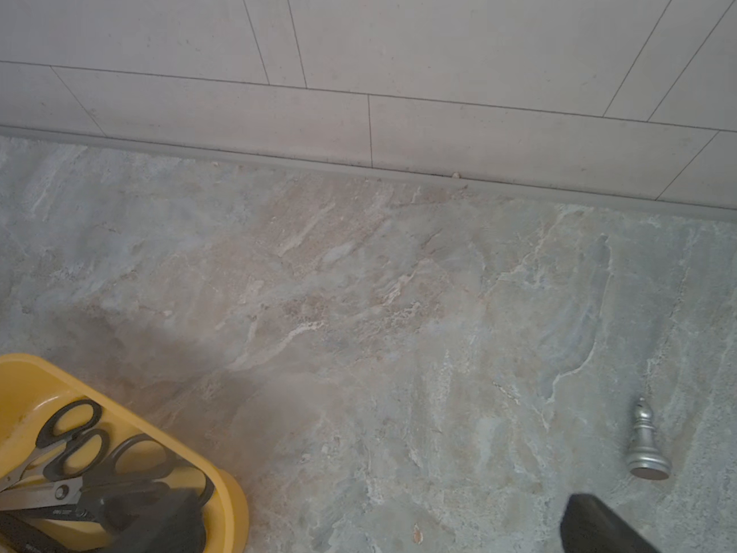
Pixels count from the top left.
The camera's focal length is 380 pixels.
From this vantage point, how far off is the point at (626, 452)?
298 mm or so.
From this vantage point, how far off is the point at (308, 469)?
312 mm or so.
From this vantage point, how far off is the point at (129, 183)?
448 mm or so.
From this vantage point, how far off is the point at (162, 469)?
314 mm or so.
